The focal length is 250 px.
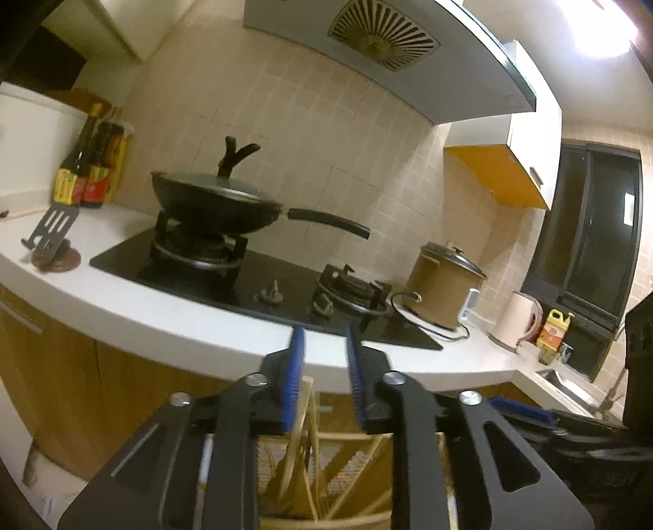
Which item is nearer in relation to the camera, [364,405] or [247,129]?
[364,405]

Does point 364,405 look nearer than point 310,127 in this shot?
Yes

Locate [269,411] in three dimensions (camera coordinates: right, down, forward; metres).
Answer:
(-0.017, 0.043, 0.066)

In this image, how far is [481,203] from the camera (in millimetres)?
1101

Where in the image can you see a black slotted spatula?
(53, 228)

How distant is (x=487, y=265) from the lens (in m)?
1.156

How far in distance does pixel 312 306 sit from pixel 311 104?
2.245ft

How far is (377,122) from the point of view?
0.815 metres

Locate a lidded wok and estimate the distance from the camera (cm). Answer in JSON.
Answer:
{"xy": [216, 200], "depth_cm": 38.6}

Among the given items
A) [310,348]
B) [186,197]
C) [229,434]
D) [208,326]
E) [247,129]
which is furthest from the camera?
[247,129]

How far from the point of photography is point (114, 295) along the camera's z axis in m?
0.231

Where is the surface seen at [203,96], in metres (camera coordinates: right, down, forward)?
(-0.401, -0.570, 0.600)

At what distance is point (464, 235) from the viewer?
3.668ft

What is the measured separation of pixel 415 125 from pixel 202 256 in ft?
3.048

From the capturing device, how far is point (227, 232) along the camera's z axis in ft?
1.579

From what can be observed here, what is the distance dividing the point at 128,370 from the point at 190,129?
727 mm

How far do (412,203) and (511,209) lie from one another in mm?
664

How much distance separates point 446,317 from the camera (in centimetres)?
73.7

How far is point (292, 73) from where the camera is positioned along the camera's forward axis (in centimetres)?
66.4
